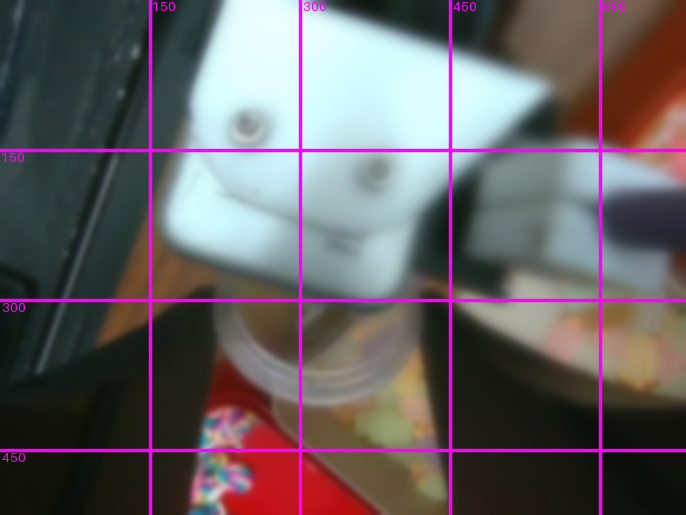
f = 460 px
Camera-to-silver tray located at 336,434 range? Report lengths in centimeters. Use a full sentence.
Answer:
The picture puts the silver tray located at 336,434 at a depth of 26.5 cm.
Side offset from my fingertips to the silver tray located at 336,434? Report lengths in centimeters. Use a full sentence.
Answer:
The lateral move that lines the hand up with the silver tray located at 336,434 is 1.0 cm to the right.
